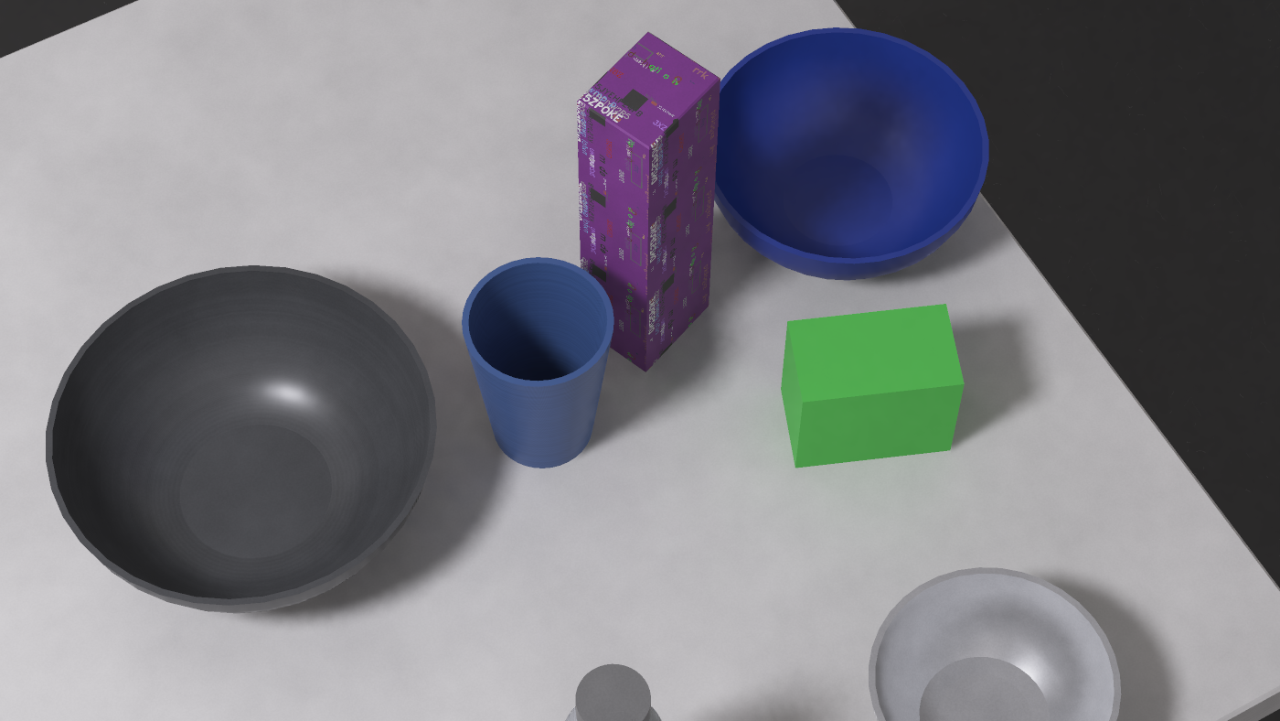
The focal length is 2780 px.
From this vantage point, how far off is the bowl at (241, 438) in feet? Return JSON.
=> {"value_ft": 4.3}
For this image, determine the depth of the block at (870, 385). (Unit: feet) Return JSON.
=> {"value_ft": 4.1}
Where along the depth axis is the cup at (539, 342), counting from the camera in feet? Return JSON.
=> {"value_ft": 4.3}
